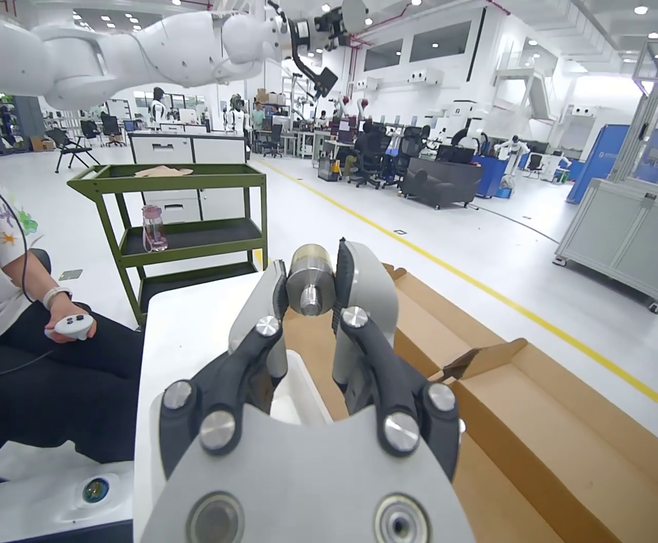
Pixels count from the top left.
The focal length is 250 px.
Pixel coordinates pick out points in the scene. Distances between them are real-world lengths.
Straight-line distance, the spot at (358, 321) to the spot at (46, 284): seventy-three centimetres.
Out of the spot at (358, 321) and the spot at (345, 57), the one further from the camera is the spot at (345, 57).
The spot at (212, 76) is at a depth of forty-six centimetres.
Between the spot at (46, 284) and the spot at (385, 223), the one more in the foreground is the spot at (46, 284).
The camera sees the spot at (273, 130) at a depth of five hundred ninety-five centimetres.
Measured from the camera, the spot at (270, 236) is two hundred thirty-three centimetres away.
